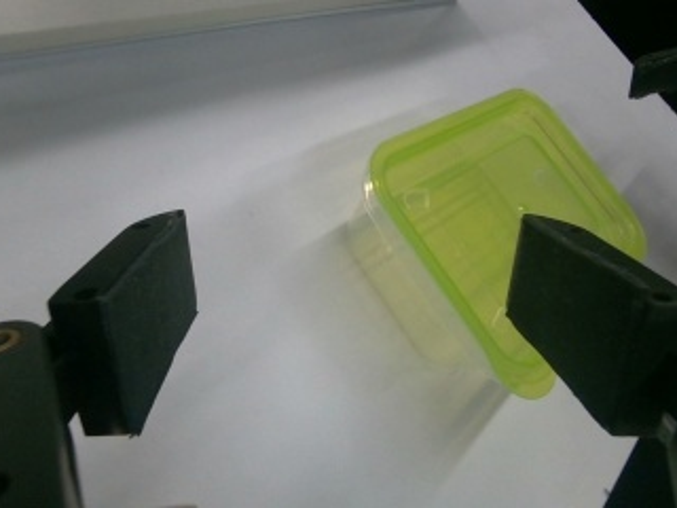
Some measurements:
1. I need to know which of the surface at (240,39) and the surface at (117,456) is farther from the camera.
The surface at (240,39) is the farther one.
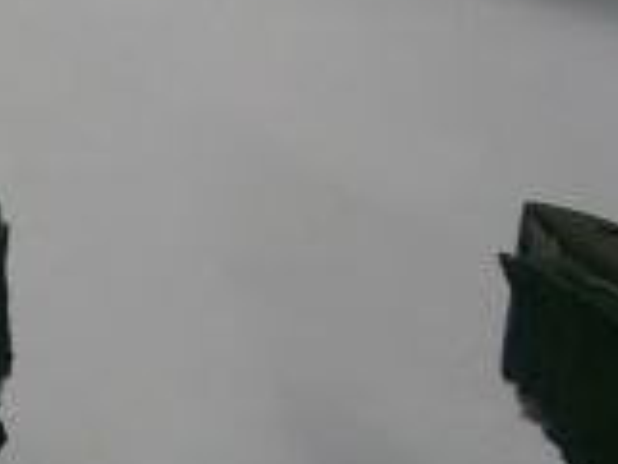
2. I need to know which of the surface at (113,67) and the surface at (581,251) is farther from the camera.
The surface at (113,67) is the farther one.
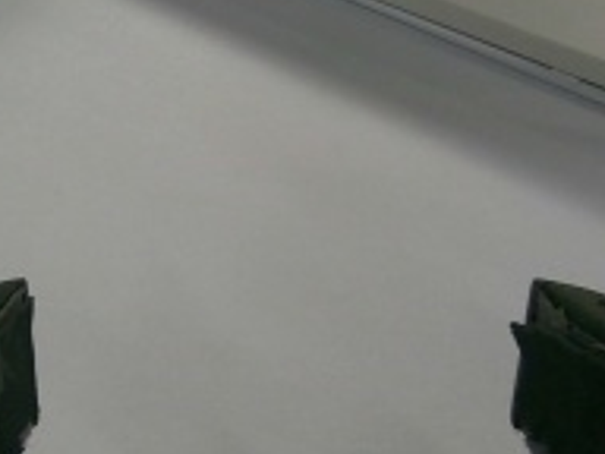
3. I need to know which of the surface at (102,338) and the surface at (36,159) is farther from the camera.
The surface at (36,159) is the farther one.
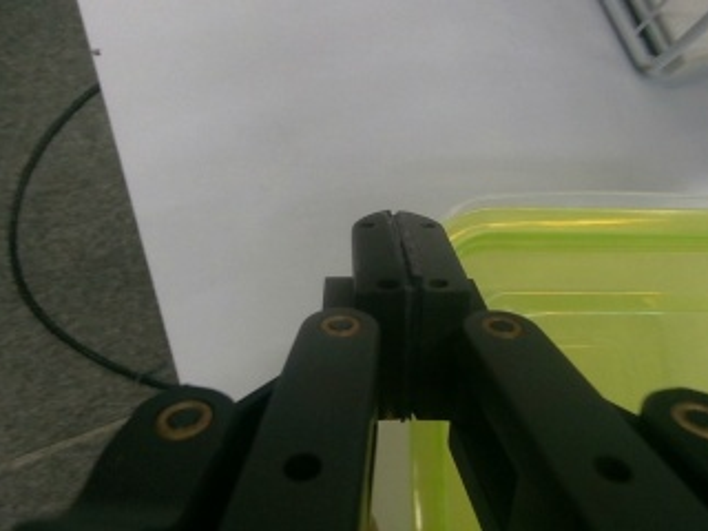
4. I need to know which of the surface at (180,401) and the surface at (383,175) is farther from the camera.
The surface at (383,175) is the farther one.
